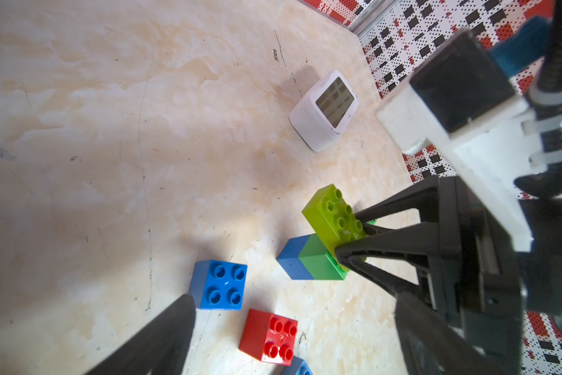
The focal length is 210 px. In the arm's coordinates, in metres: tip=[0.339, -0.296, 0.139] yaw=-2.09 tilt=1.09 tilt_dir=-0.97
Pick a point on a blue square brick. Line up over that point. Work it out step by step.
Blue square brick: pixel (218, 284)
Going straight down, the gripper lands at: (220, 302)
Offset right in the image ≈ -0.003 m
Offset up in the image ≈ 0.011 m
Image right, in the arm's axes = (cos(yaw), sin(yaw)) = (cos(-2.09), sin(-2.09)) = (-0.496, -0.868)
Image up, in the arm's axes = (-sin(yaw), cos(yaw)) = (0.868, -0.496)
Move = offset right * image right + offset up * image up = -0.003 * (-0.496, -0.868) + 0.011 * (0.868, -0.496) = (0.011, -0.003) m
Goal = tip + move = (0.339, -0.296) + (0.011, -0.003) = (0.350, -0.299) m
Distance to move = sqrt(0.011^2 + (-0.003)^2) = 0.011 m
Already lined up (within 0.02 m)? 0.011 < 0.02, so yes
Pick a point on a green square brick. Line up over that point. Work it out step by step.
Green square brick: pixel (319, 264)
Going straight down, the gripper lands at: (220, 302)
Offset right in the image ≈ 0.080 m
Offset up in the image ≈ 0.029 m
Image right, in the arm's axes = (cos(yaw), sin(yaw)) = (cos(-2.09), sin(-2.09)) = (-0.496, -0.868)
Image up, in the arm's axes = (-sin(yaw), cos(yaw)) = (0.868, -0.496)
Move = offset right * image right + offset up * image up = 0.080 * (-0.496, -0.868) + 0.029 * (0.868, -0.496) = (-0.015, -0.084) m
Goal = tip + move = (0.339, -0.296) + (-0.015, -0.084) = (0.324, -0.380) m
Distance to move = sqrt((-0.015)^2 + (-0.084)^2) = 0.085 m
Already lined up (within 0.02 m)? 0.085 >= 0.02, so no
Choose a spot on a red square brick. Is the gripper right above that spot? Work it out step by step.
Red square brick: pixel (268, 336)
Going straight down, the gripper lands at: (220, 302)
Offset right in the image ≈ 0.046 m
Offset up in the image ≈ -0.024 m
Image right, in the arm's axes = (cos(yaw), sin(yaw)) = (cos(-2.09), sin(-2.09)) = (-0.496, -0.868)
Image up, in the arm's axes = (-sin(yaw), cos(yaw)) = (0.868, -0.496)
Move = offset right * image right + offset up * image up = 0.046 * (-0.496, -0.868) + (-0.024) * (0.868, -0.496) = (-0.044, -0.028) m
Goal = tip + move = (0.339, -0.296) + (-0.044, -0.028) = (0.295, -0.324) m
Distance to move = sqrt((-0.044)^2 + (-0.028)^2) = 0.052 m
Lined up (within 0.02 m)? 0.052 >= 0.02, so no
